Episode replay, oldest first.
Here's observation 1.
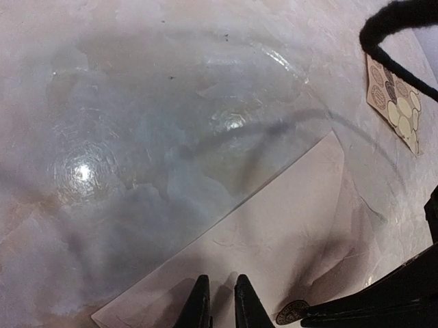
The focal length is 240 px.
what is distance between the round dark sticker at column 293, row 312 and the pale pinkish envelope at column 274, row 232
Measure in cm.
4.9 centimeters
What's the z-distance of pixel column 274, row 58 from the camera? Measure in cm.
13.9 centimeters
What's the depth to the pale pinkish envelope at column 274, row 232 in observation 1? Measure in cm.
11.6 centimeters
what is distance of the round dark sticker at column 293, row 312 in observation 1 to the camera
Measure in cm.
11.0 centimeters
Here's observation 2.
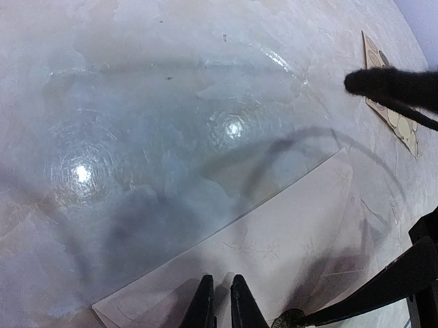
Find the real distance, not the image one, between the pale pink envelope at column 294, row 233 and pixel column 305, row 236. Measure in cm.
0.8 centimeters
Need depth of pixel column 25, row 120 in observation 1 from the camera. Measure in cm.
7.8 centimeters
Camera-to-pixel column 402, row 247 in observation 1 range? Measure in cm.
17.1 centimeters
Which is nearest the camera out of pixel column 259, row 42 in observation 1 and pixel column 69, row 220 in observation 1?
pixel column 69, row 220 in observation 1
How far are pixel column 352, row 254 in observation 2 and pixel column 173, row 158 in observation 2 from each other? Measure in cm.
12.9 centimeters
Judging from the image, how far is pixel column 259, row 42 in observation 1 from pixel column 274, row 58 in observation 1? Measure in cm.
1.3 centimeters
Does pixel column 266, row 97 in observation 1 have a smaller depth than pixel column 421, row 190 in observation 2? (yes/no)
yes
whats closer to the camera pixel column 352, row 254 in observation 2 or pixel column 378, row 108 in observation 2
pixel column 352, row 254 in observation 2
